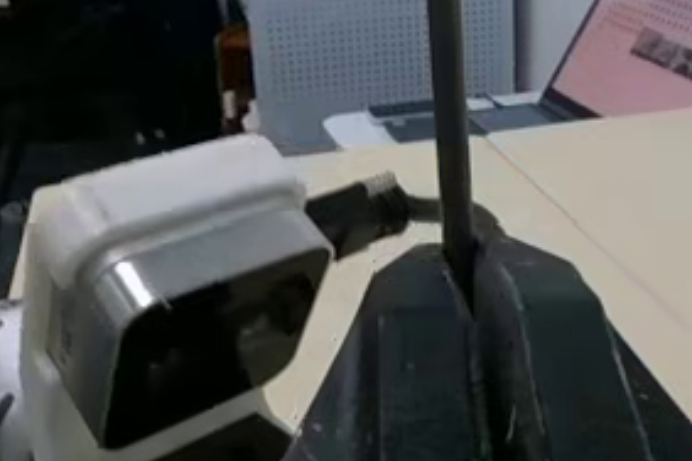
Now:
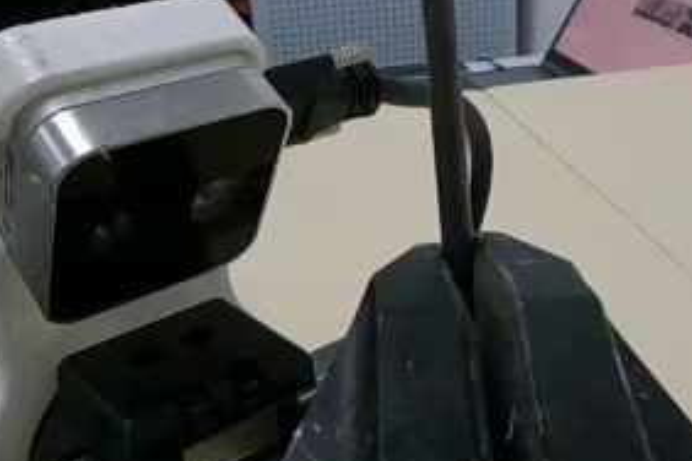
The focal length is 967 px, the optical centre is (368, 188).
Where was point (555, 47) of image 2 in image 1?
[553, 86]
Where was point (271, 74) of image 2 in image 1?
moved
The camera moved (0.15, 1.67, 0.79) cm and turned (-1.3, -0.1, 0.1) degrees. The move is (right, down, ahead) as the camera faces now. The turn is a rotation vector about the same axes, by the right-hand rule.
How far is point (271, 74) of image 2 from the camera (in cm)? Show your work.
In image 1: it moved, so can't triangulate
Depth ≈ 17.2 cm
